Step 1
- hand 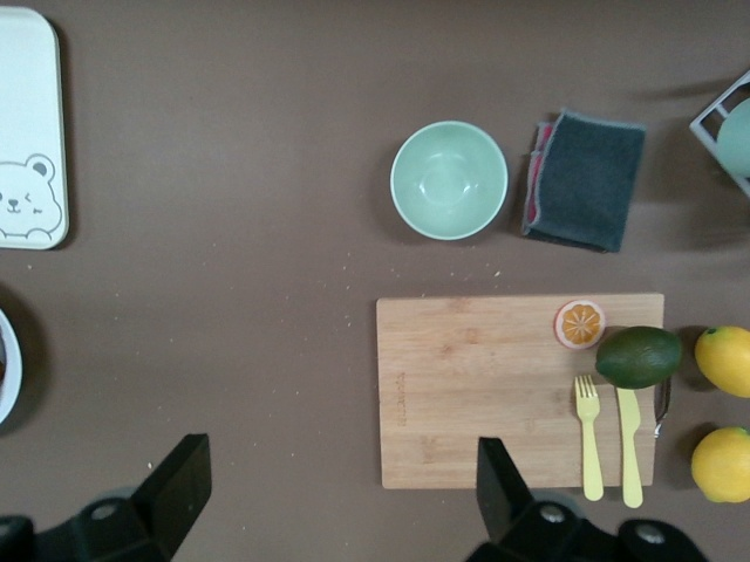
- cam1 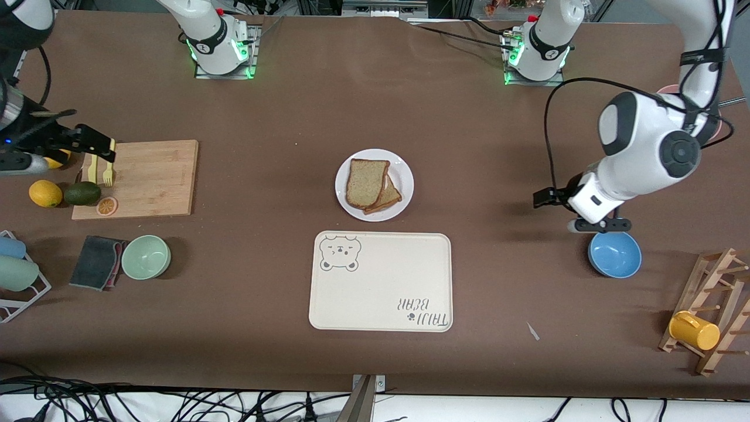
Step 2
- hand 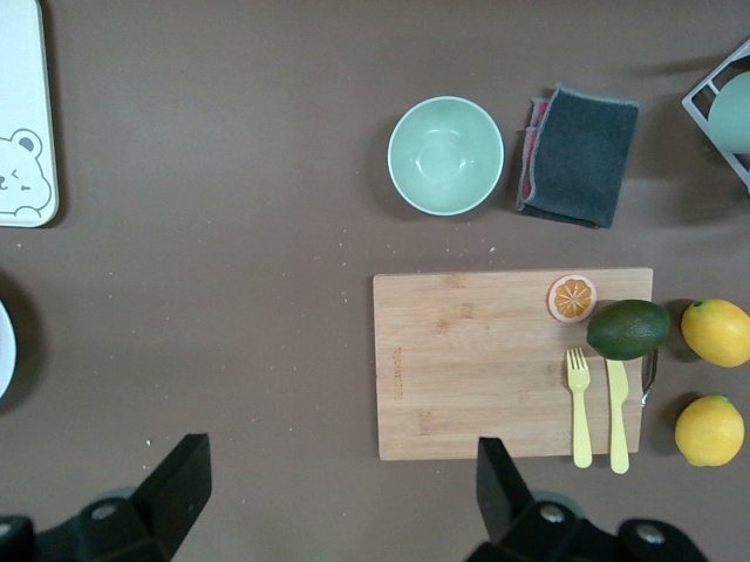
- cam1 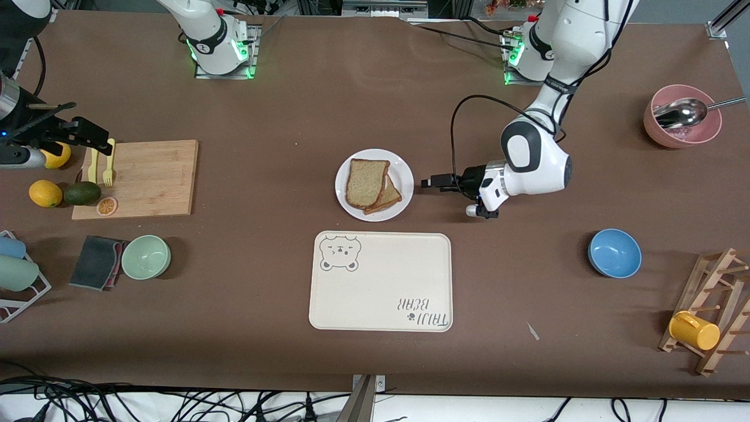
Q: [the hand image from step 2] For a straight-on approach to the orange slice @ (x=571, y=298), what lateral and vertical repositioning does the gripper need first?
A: 9.4 inches right; 0.0 inches up
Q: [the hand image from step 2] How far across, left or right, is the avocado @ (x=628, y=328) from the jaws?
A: 11.0 inches right
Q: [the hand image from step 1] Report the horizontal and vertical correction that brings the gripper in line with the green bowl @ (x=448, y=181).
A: 3.6 inches right; 5.2 inches up
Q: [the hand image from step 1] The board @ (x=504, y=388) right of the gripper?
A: yes
